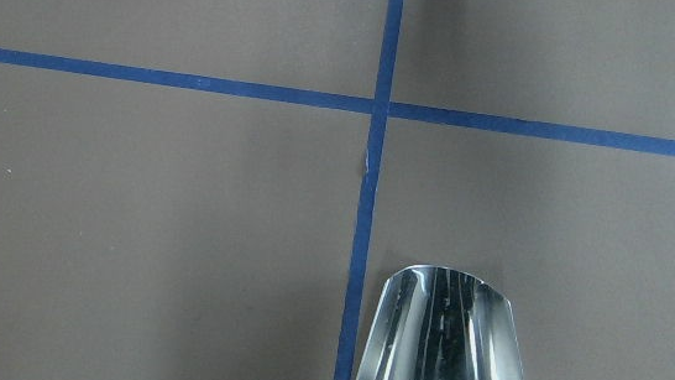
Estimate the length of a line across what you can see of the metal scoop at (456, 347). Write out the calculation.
Physical size ≈ 8.6 cm
Edge pixels: (366, 347), (517, 347)
Size in the image = 517 - 366 = 151 px
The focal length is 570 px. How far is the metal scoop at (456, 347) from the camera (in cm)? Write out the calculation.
Depth = focal length * physical size / size in the image = 570 * 8.6 / 151 = 32.5 cm
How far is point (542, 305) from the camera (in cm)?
34.4
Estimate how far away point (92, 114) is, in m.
0.395
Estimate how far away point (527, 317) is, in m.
0.343
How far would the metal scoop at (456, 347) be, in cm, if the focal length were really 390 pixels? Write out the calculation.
Depth = focal length * physical size / size in the image = 390 * 8.6 / 151 = 22.2 cm
